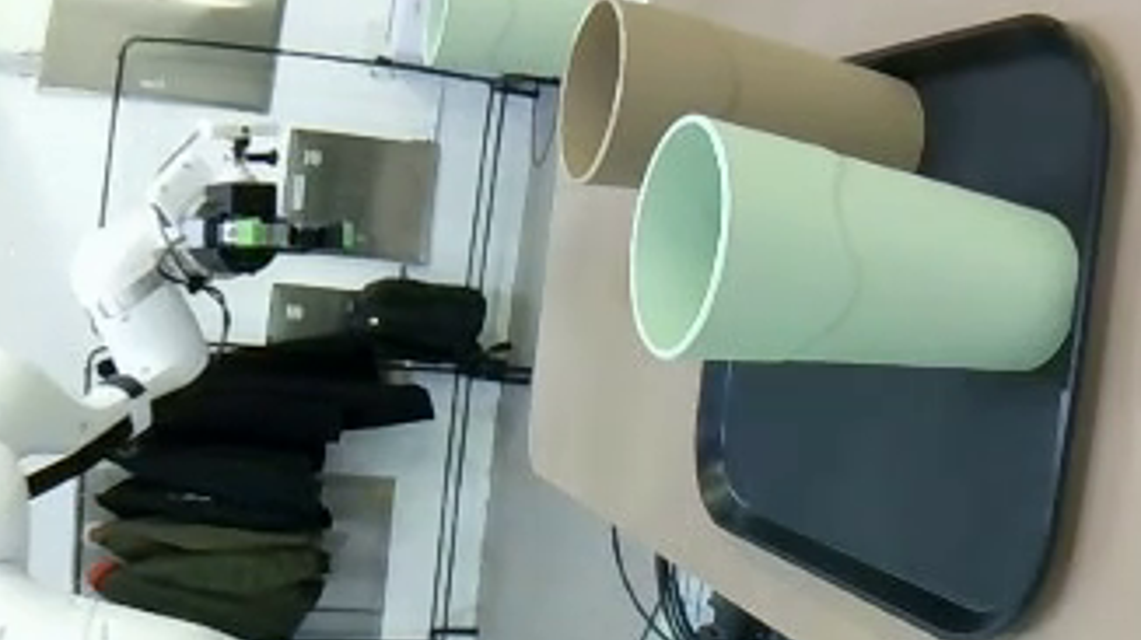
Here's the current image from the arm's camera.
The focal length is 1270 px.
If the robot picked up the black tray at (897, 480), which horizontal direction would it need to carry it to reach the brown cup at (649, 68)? left
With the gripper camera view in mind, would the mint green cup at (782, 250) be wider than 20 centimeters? no
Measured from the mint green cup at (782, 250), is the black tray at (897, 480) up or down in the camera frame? down
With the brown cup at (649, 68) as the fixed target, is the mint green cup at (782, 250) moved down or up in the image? up
